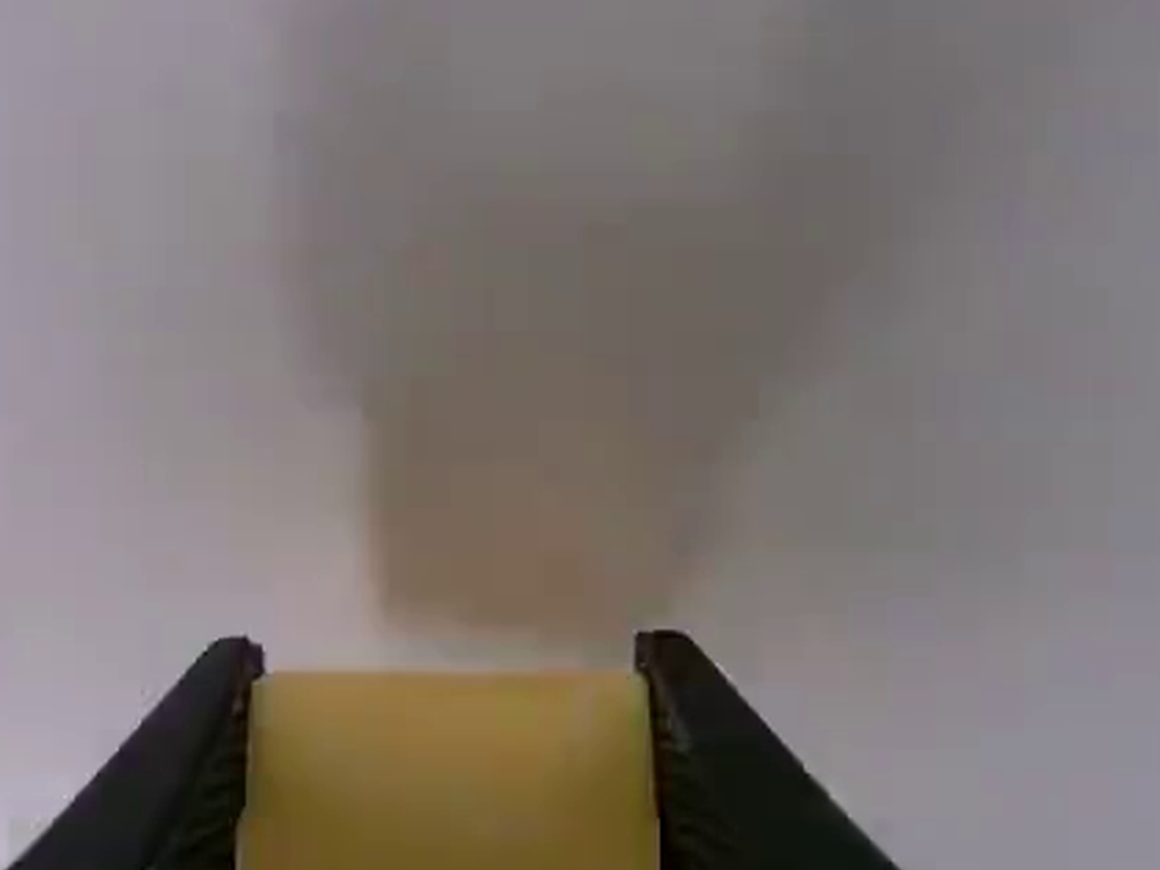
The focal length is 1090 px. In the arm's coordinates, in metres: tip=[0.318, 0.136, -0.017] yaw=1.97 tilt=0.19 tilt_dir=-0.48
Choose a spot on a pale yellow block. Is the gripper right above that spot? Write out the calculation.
Pale yellow block: at (429, 810)
Where the gripper would land: (461, 697)
Error right in the image ≈ -0.001 m
Error up in the image ≈ 0.001 m
Image right, in the arm's axes = (cos(yaw), sin(yaw)) = (cos(1.97), sin(1.97)) = (-0.389, 0.921)
Image up, in the arm's axes = (-sin(yaw), cos(yaw)) = (-0.921, -0.389)
Move = error right × image right + error up × image up = -0.001 × (-0.389, 0.921) + 0.001 × (-0.921, -0.389) = (-0.001, -0.001) m
New position = tip + move = (0.318, 0.136) + (-0.001, -0.001) = (0.317, 0.135) m
Distance to move = √((-0.001)² + (-0.001)²) = 0.001 m
Lined up (within 0.02 m)? 0.001 < 0.02, so yes
